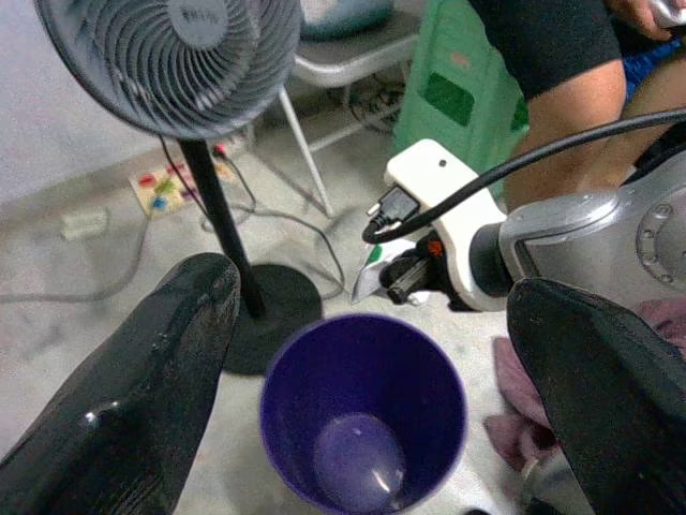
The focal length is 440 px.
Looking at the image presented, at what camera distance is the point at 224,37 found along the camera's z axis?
460mm

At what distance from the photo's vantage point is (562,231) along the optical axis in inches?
8.06

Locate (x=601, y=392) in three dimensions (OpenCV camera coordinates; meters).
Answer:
(0.041, 0.022, 0.069)

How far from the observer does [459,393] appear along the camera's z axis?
56.7cm

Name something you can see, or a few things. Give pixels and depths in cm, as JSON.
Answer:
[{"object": "purple bin", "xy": [363, 412], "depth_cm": 80.7}]

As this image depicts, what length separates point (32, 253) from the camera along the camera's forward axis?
1.05 metres

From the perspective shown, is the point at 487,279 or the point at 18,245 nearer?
the point at 487,279

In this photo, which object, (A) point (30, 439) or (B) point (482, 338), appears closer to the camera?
(A) point (30, 439)

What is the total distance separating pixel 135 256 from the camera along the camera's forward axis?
1050mm

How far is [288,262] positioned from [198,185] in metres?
0.40

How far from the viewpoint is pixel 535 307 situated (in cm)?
9.2

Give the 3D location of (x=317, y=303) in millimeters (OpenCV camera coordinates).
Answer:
(-60, 103, 947)

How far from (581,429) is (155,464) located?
0.228ft

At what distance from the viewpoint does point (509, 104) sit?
34.64 inches

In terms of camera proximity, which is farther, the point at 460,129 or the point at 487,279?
the point at 460,129

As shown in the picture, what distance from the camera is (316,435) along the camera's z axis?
774mm

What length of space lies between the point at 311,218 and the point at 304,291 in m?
0.23

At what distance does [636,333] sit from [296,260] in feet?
3.21
